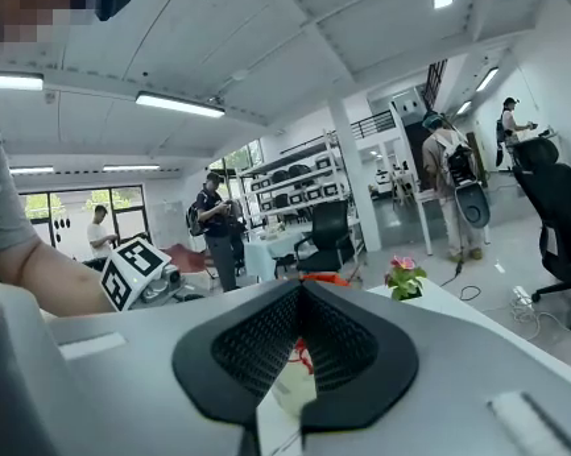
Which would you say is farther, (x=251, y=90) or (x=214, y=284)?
(x=214, y=284)

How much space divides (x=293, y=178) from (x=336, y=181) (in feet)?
2.691

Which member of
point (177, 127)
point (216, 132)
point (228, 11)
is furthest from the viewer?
point (216, 132)

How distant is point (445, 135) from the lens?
4.890 feet

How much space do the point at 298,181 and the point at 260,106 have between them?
1.586 meters

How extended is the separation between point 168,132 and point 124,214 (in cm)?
322.7

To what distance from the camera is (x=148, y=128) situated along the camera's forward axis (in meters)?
2.891

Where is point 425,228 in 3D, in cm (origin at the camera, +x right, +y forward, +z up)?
(174.0, 218.3, -7.7)

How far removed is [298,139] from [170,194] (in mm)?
4045

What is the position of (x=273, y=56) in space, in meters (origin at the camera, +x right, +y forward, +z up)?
(-0.194, 1.886, 2.098)

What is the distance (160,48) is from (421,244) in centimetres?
419.7

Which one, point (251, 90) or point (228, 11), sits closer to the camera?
point (228, 11)

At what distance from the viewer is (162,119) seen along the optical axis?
2.762m

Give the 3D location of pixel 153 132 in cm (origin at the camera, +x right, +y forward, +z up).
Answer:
(-251.7, 309.4, 165.1)

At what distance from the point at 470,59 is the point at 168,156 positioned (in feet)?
21.040

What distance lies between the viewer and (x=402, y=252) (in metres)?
2.658

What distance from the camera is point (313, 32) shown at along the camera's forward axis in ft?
4.543

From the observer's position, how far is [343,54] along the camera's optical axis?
2013 millimetres

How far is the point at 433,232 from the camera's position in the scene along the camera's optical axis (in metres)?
2.725

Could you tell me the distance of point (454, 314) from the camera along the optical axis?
1.250 feet

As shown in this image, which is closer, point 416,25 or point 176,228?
point 416,25

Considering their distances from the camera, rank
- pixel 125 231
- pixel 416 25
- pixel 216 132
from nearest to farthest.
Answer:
pixel 416 25 < pixel 216 132 < pixel 125 231

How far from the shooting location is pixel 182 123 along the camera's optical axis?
307.5 centimetres
